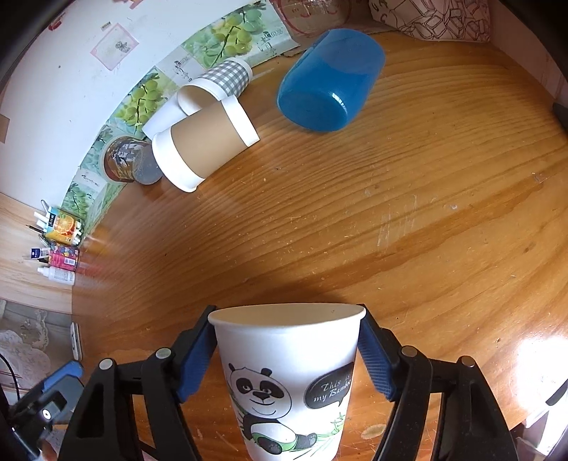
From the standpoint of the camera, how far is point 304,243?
14.7 cm

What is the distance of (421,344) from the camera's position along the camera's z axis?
0.333 feet

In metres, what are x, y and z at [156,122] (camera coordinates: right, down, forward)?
(-0.177, -0.172, 0.219)

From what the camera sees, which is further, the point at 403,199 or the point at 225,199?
the point at 225,199

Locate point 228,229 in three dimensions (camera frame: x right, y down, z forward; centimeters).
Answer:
(-4.9, -1.8, 17.7)

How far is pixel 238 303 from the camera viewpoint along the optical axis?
0.156 metres

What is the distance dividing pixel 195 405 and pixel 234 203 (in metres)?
0.189

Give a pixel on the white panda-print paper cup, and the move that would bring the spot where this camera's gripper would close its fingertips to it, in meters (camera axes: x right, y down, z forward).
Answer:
[289,383], offset (0.000, 0.011, -0.061)

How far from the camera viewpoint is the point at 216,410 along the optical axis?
0.141 meters

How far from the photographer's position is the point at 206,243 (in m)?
0.184

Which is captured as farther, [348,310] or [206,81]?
[206,81]

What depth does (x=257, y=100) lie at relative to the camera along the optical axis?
21.5 centimetres

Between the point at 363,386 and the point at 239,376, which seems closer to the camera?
the point at 239,376

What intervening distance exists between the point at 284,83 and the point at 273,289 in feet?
0.513

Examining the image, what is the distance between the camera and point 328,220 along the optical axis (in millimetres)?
144

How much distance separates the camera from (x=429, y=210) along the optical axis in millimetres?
118

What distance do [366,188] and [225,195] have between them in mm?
121

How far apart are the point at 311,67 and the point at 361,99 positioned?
45mm
